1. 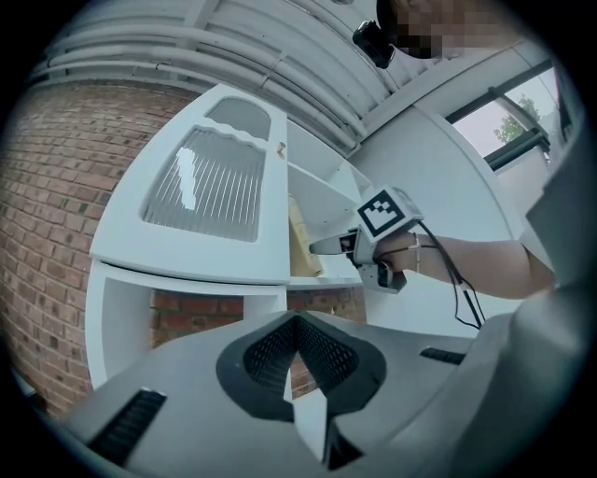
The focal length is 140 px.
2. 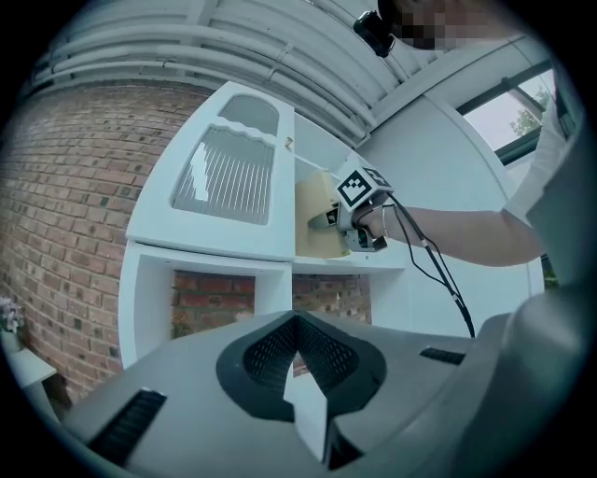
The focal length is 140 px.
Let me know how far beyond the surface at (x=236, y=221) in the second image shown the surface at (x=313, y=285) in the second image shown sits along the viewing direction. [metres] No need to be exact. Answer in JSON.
{"value_m": 0.45}

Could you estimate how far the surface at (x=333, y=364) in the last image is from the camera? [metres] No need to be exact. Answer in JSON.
{"value_m": 0.06}

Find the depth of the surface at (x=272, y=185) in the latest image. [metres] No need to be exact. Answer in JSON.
{"value_m": 0.30}

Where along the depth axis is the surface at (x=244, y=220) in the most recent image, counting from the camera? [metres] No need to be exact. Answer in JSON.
{"value_m": 0.25}

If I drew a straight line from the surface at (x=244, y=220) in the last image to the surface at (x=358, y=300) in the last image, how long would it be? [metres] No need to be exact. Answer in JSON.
{"value_m": 0.89}

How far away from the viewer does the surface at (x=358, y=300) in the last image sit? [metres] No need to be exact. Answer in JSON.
{"value_m": 0.85}

